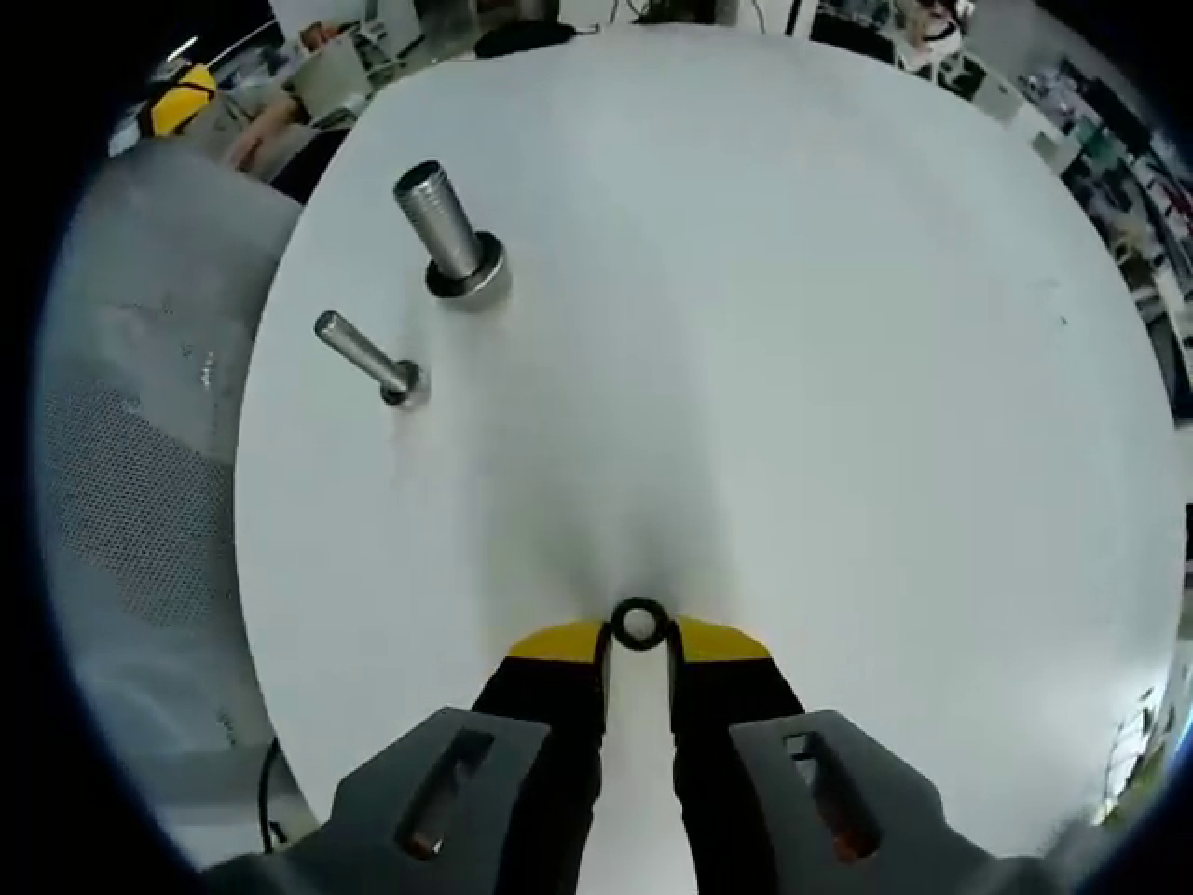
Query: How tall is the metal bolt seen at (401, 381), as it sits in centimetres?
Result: It's 6.0 cm tall.
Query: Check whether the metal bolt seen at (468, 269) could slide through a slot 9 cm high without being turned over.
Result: yes
